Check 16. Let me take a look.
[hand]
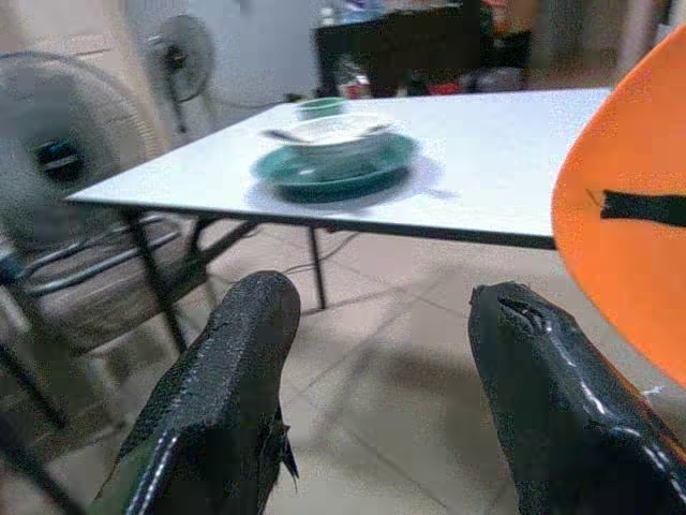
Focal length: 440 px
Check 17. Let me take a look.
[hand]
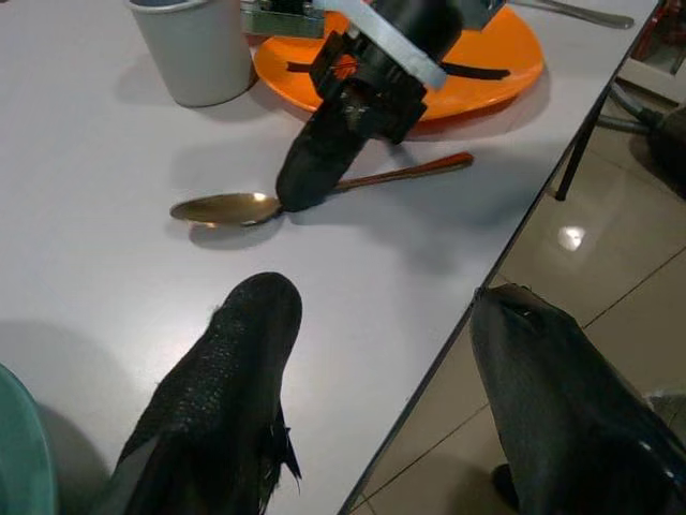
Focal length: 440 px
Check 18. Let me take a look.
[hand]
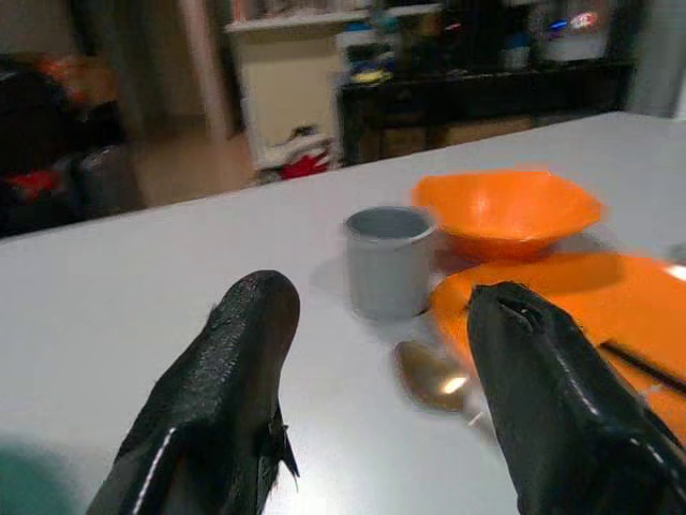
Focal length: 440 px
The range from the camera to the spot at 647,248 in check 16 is 23 cm.
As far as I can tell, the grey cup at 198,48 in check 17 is 32 cm from the camera.
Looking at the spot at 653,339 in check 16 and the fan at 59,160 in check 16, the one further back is the fan at 59,160 in check 16.
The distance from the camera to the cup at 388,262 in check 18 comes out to 36 cm.
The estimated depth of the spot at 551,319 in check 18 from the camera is 8 cm.
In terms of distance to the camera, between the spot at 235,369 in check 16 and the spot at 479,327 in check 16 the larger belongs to the spot at 479,327 in check 16.
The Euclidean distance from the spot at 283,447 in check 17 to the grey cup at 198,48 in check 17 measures 32 cm.
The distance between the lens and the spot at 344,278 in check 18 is 45 cm.
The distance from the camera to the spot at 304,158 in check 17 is 25 cm.
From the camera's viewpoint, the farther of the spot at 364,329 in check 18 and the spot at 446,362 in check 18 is the spot at 364,329 in check 18.
